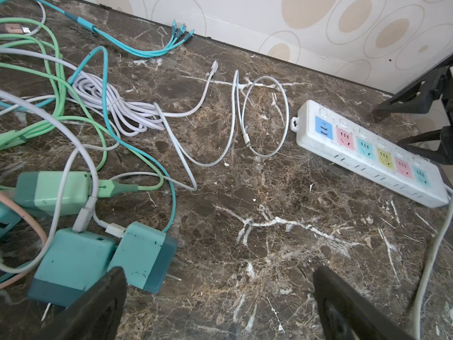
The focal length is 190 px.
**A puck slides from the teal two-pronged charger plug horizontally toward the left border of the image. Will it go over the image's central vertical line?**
No.

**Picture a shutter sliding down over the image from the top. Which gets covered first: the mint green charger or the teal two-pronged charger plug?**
The mint green charger.

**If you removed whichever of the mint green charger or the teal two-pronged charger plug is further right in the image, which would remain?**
The mint green charger.

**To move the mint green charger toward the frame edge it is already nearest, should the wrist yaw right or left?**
Right.

